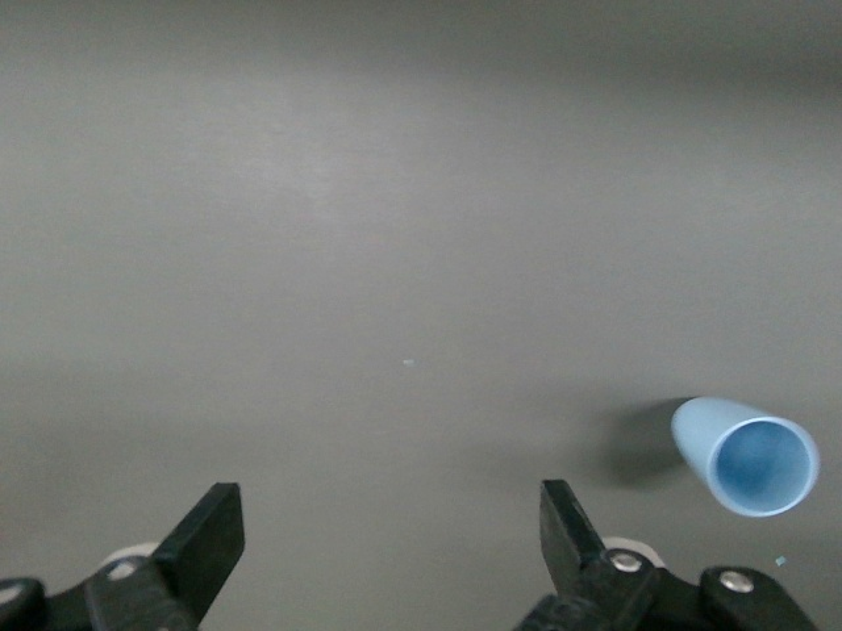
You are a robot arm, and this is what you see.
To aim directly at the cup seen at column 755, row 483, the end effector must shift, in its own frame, down.
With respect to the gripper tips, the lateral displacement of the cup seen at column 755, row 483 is 28.9 cm to the right.
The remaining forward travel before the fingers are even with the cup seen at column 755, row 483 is 25.5 cm.
